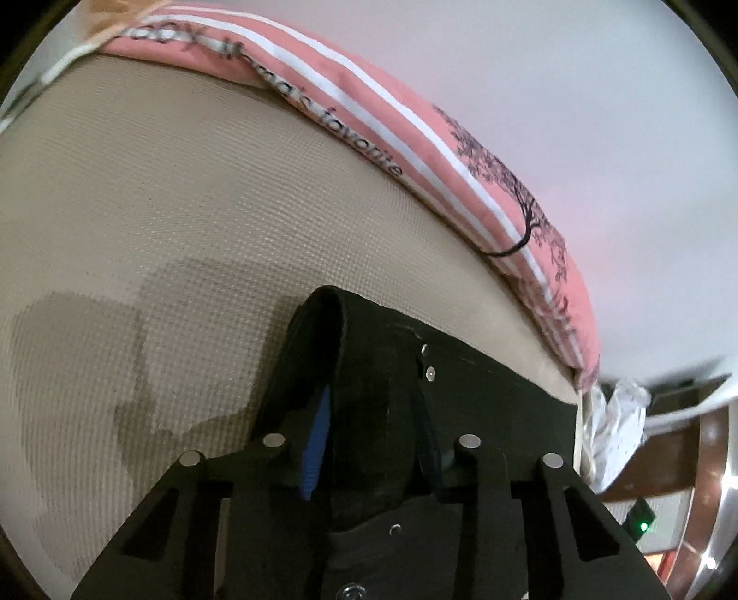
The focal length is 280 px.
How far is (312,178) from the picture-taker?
15.4 cm

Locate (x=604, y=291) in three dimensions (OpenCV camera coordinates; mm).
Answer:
(584, -59, 528)

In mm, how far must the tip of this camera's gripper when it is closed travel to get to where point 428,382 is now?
60

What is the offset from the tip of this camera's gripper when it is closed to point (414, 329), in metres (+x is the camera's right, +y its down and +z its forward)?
(0.028, -0.026, 0.043)

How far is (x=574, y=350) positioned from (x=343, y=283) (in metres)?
0.432

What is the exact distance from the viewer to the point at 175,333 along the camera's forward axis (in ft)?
0.315

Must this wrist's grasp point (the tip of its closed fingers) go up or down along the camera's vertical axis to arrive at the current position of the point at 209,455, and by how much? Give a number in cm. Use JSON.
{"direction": "down", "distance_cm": 2.3}

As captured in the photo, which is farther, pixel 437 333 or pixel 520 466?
pixel 437 333

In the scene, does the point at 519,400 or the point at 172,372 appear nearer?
the point at 172,372

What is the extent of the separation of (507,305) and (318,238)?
0.804ft

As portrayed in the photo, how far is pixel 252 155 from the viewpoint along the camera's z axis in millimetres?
130

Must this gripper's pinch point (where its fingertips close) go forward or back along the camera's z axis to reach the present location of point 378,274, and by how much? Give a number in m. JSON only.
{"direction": "forward", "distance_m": 0.043}

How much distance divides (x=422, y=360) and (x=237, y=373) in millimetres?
110

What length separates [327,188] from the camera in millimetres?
160

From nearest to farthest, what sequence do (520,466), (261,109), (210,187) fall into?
(520,466) < (210,187) < (261,109)

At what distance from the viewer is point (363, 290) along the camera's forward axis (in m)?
0.164

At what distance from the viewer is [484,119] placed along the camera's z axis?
293 millimetres

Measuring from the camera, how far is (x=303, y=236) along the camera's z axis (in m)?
0.144

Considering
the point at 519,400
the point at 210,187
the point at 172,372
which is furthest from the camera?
the point at 519,400

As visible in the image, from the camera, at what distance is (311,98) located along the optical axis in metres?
0.139

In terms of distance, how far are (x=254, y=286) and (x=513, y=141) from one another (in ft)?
1.279

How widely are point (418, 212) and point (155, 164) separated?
0.188 m

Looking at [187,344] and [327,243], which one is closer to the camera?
[187,344]

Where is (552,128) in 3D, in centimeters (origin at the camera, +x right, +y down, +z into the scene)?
(25.0, -25.4, 26.5)

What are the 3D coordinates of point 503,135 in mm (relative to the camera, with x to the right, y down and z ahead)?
(186, -248, 305)

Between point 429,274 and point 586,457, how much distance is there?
104.1 cm

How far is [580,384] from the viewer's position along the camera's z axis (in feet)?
1.823
